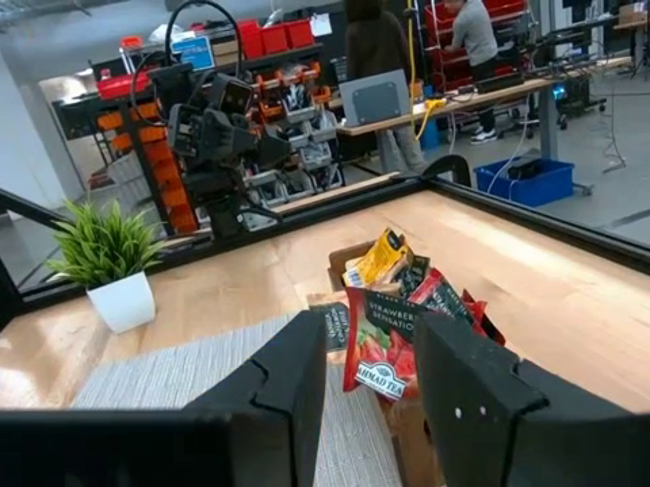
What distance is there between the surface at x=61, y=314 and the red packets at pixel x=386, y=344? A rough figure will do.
Somewhere around 0.59 m.
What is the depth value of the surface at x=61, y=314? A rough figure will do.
0.66 m from the camera.
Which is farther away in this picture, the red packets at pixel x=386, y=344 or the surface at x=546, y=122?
I'd go with the surface at x=546, y=122.
